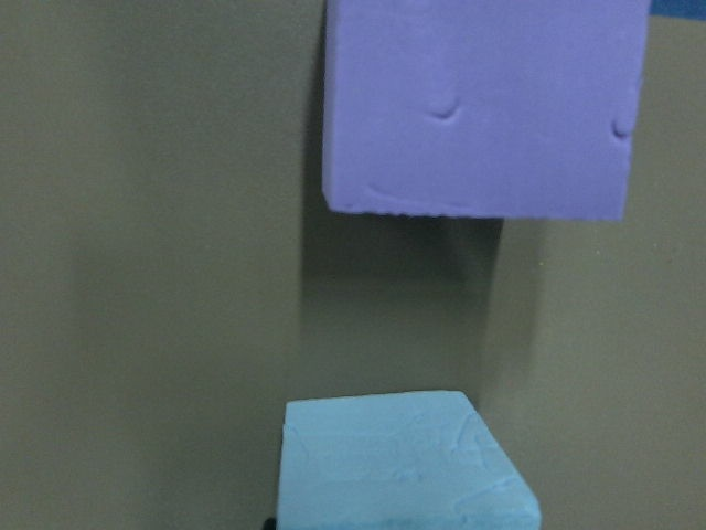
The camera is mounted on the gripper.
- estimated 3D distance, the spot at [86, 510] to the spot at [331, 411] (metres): 0.092
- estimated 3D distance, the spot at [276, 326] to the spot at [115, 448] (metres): 0.068
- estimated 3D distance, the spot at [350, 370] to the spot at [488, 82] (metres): 0.105
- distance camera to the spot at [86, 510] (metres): 0.172
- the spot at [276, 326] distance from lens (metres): 0.166
